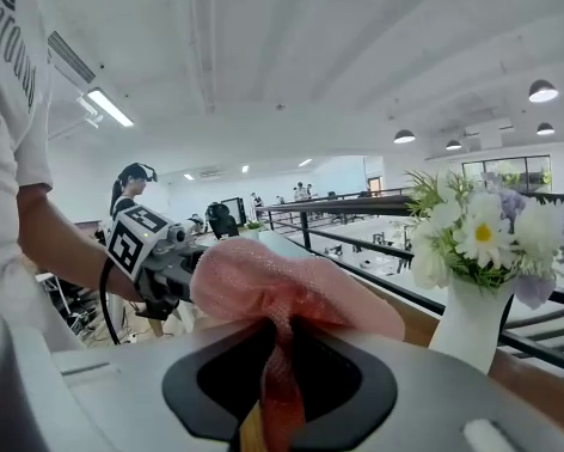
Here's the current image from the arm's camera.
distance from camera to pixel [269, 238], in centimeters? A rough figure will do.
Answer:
Roughly 165 centimeters.
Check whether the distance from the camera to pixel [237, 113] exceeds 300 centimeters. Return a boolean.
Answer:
True
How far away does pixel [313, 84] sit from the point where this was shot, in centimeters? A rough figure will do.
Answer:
Roughly 338 centimeters.
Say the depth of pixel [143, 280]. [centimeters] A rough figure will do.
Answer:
Roughly 18 centimeters.
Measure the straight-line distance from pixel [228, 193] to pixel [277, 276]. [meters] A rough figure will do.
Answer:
Roughly 5.98 meters.
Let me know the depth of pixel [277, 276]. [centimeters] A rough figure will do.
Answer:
Roughly 11 centimeters.
